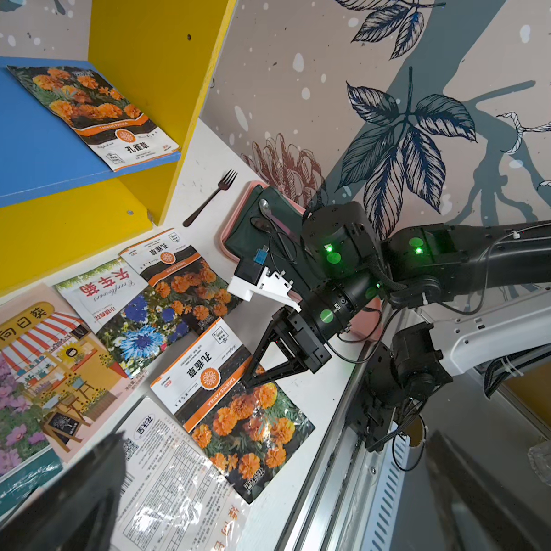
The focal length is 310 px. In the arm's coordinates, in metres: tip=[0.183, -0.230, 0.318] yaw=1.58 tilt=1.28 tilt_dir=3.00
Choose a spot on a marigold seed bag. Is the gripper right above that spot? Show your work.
Marigold seed bag: pixel (237, 409)
Where the gripper would land: (124, 544)
Offset right in the picture: about 0.095 m
Offset up in the picture: about 0.128 m
Picture right, in the arm's axes = (cos(yaw), sin(yaw)) = (cos(1.58), sin(1.58)) = (-0.009, 1.000)
Picture up, in the arm's axes = (-sin(yaw), cos(yaw)) = (-1.000, -0.009)
Move = offset right * picture right + offset up * picture up = 0.095 * (-0.009, 1.000) + 0.128 * (-1.000, -0.009) = (-0.129, 0.094) m
Target = tip + move = (0.183, -0.230) + (-0.129, 0.094) = (0.054, -0.136) m
Length of the move = sqrt((-0.129)^2 + 0.094^2) = 0.160 m
Lined up (within 0.02 m)? 0.160 >= 0.02, so no
